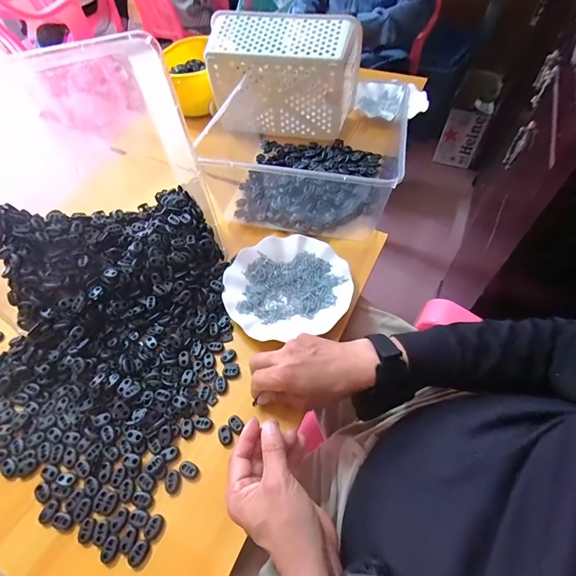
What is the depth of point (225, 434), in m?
0.380
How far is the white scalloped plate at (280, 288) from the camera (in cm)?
49.6
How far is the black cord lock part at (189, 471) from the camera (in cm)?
36.4
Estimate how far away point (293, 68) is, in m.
0.623
